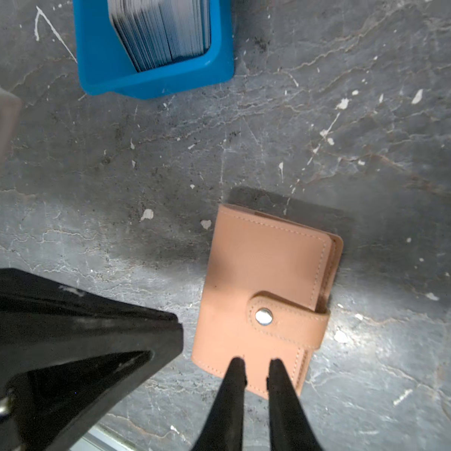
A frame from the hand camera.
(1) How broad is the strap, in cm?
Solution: 2.1
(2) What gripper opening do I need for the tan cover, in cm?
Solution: 8.1
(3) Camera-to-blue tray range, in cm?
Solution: 16.2
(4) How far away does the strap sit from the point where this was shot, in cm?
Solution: 14.4
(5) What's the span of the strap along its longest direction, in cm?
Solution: 4.6
